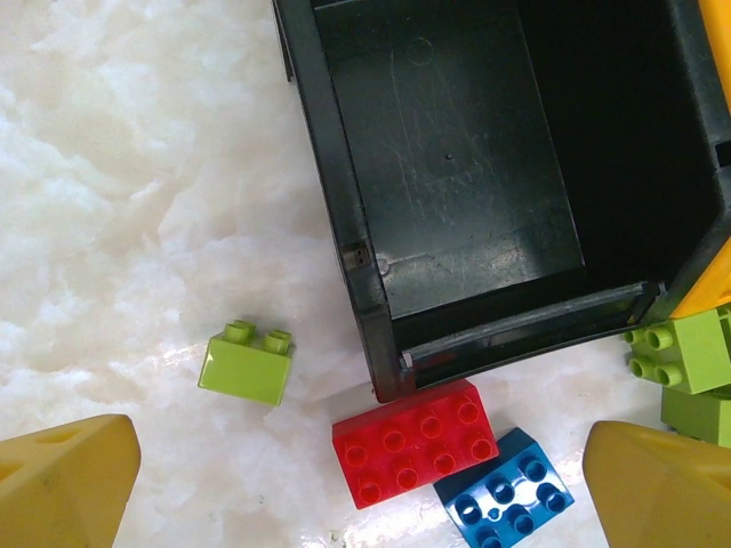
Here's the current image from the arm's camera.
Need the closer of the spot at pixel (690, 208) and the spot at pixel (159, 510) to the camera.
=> That's the spot at pixel (690, 208).
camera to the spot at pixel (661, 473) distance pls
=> I'd estimate 0.072 metres.
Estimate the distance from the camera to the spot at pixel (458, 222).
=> The depth is 0.202 metres.
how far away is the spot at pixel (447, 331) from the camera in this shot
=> It's 0.168 metres away.
